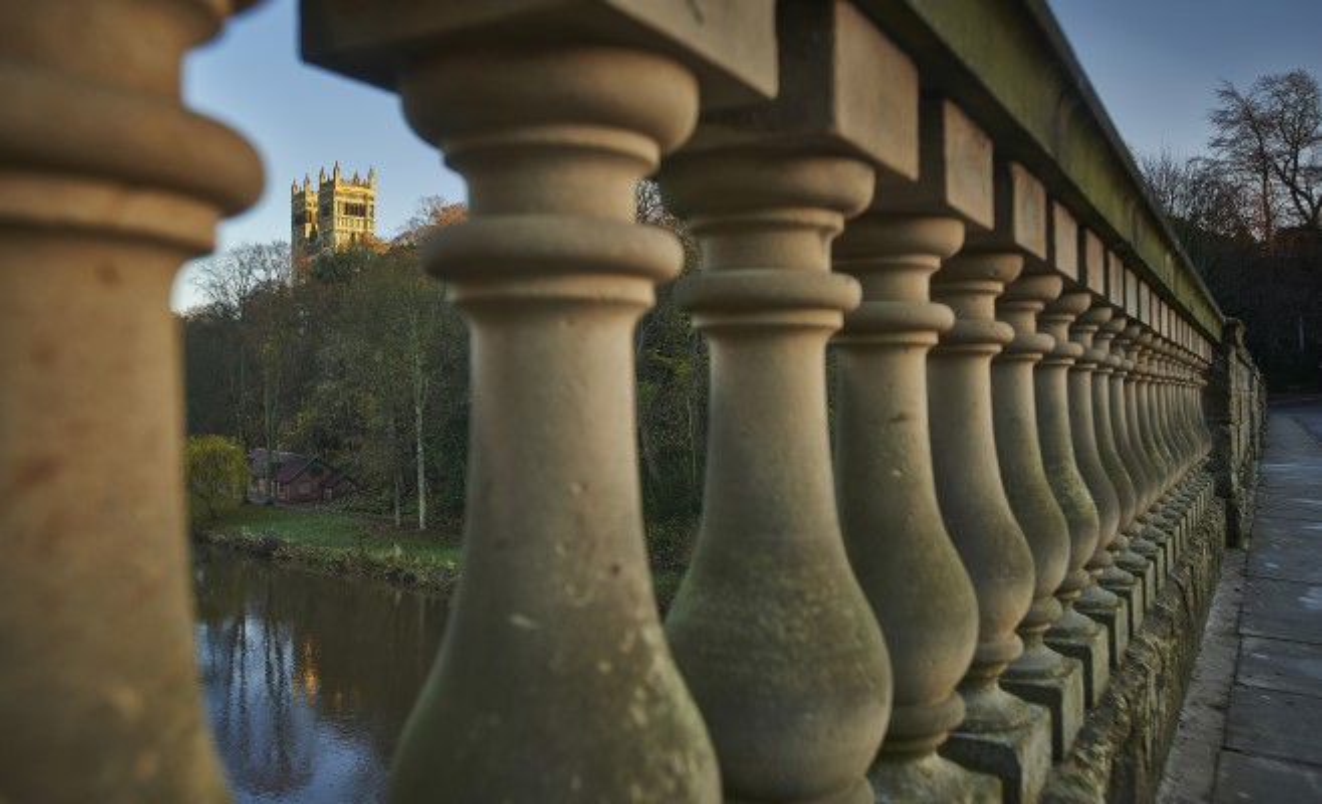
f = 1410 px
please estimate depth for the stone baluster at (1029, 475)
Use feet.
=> 6.1 feet
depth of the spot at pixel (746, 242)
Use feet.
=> 5.4 feet
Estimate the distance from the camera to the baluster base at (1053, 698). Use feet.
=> 6.0 feet
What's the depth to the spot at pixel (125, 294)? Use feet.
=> 4.8 feet
